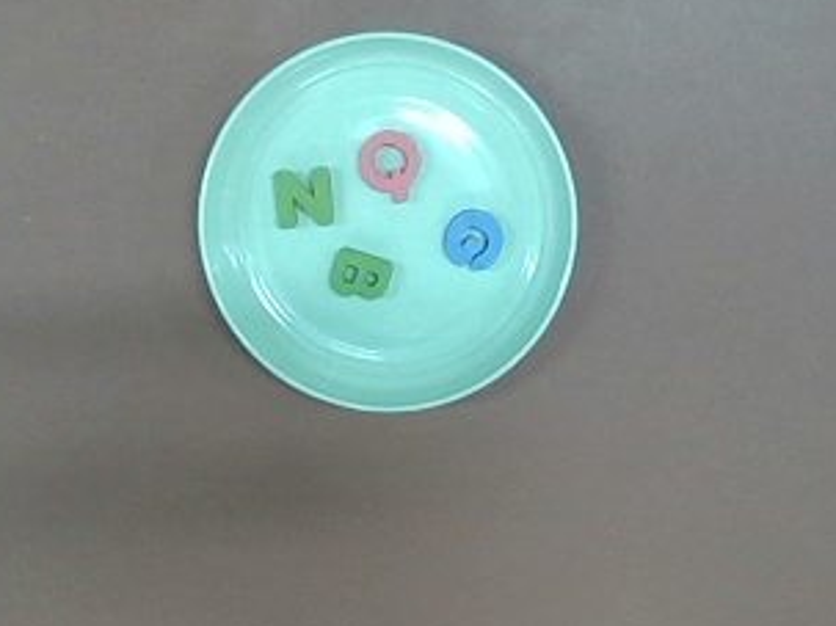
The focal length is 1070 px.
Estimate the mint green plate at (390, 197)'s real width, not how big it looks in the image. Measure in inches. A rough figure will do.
8 in
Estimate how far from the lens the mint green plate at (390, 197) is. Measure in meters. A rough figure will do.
0.58 m
